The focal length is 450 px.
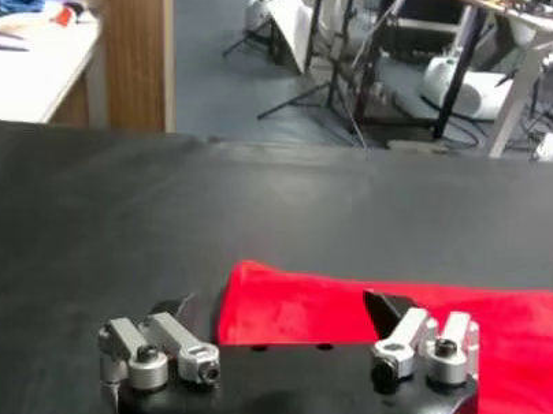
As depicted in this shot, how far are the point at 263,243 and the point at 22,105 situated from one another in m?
0.363

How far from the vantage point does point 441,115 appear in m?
2.447

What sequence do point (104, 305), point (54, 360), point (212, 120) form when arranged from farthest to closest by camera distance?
point (212, 120) → point (104, 305) → point (54, 360)

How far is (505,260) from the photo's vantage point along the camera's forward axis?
398 millimetres

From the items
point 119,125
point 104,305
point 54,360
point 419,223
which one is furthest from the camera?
point 119,125

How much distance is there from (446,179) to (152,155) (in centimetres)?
31.6

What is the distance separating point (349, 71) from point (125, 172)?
7.254 ft

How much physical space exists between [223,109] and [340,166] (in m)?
2.082

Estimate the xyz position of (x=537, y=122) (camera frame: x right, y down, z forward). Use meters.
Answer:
(1.648, -0.537, 2.856)

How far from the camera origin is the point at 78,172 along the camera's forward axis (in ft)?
1.337

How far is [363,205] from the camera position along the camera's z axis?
1.415ft

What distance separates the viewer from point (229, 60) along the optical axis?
122.90 inches

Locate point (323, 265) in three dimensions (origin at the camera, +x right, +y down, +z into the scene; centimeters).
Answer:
(3.7, 4.6, 35.7)

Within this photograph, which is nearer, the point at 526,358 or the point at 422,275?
the point at 526,358

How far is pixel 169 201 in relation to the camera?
39.4cm

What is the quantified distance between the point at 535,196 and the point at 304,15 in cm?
306.7

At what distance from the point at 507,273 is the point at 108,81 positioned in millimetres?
953

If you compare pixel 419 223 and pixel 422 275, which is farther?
pixel 419 223

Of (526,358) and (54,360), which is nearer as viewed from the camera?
(54,360)

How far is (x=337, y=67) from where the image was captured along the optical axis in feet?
7.321

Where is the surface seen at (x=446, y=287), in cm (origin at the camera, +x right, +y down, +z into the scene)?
(13.1, 6.2, 35.2)

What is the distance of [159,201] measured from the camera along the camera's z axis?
0.392 m

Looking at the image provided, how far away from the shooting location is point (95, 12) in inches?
33.59
